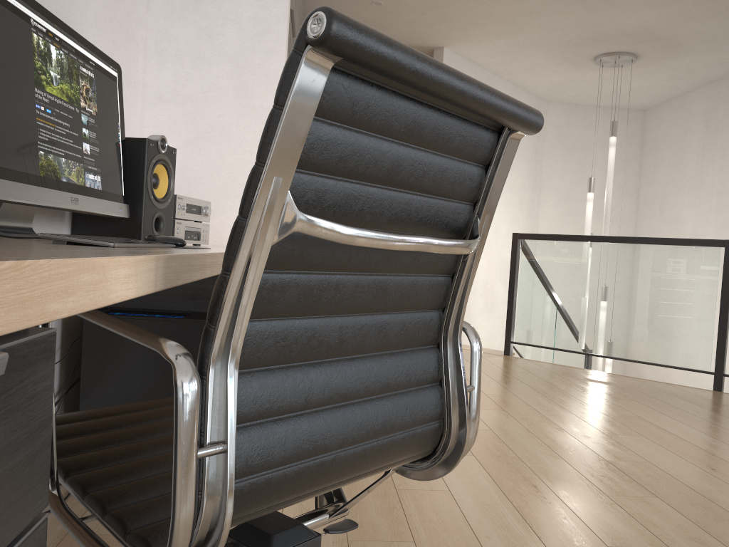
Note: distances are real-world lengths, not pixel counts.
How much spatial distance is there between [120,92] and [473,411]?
1479mm

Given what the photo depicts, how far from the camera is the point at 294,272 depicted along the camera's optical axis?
0.73 m

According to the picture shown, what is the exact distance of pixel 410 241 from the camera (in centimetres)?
76

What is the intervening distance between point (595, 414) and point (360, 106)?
3.00m

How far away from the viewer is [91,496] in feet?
2.55

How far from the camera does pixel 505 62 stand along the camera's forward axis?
20.2 ft

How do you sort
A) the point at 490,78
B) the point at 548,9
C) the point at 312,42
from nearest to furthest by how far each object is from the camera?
1. the point at 312,42
2. the point at 548,9
3. the point at 490,78

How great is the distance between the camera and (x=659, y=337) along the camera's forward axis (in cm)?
443

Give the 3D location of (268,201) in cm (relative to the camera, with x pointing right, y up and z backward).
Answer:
(-10, 7, -63)

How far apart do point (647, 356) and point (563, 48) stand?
2.86 m

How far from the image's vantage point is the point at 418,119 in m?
0.78

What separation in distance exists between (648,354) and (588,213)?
177 centimetres

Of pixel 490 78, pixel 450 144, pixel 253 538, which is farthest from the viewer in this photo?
pixel 490 78

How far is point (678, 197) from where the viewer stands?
684 centimetres

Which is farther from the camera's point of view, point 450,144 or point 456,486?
point 456,486

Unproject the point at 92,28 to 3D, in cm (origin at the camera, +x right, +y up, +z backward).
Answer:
(-90, 81, -209)

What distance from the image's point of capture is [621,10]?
4.74 m

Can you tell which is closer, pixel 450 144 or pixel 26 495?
pixel 26 495

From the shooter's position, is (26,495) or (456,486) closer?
(26,495)

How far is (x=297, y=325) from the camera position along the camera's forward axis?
0.76 m

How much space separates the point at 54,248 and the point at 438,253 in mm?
457

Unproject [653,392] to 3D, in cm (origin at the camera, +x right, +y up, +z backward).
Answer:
(184, -75, -400)

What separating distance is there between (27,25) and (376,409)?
1.16m
